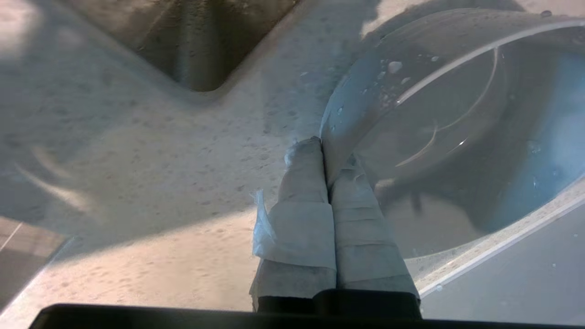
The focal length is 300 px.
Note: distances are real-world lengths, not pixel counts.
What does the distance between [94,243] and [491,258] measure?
24.0cm

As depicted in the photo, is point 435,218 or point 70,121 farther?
point 435,218

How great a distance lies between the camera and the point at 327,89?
14.0cm

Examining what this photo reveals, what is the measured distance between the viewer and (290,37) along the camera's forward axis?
12.1cm

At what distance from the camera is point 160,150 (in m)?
0.134

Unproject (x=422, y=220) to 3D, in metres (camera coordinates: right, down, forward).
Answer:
(0.074, 0.032, 0.168)

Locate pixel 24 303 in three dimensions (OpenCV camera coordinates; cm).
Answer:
(-15.5, 8.1, 17.0)

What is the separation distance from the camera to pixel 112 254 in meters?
0.166

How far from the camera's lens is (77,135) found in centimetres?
12.1

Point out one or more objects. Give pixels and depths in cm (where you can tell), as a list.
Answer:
- sink (197, 46): 12.1 cm
- bowl (439, 119)

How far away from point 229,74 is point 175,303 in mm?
170

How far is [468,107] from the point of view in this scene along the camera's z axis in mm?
146

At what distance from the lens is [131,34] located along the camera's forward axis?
112 mm

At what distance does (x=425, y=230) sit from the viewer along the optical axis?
0.549 ft

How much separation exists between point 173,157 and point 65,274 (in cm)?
10.2

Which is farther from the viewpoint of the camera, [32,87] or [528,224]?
[528,224]

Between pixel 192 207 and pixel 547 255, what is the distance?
0.213 metres
